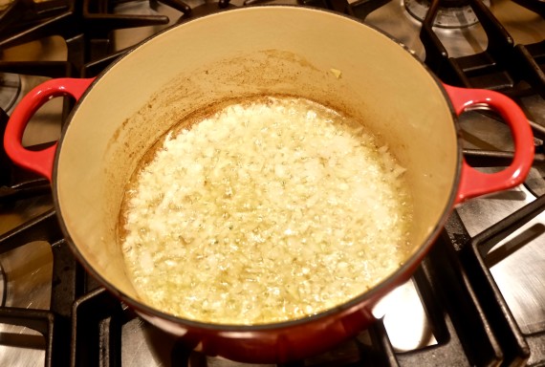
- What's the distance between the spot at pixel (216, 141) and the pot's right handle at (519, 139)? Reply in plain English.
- 27.6 cm
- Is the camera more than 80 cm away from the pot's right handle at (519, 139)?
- No
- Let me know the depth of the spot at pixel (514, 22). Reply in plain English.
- Close to 66.9 cm.
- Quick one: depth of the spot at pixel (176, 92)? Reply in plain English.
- Somewhere near 61.9 cm.
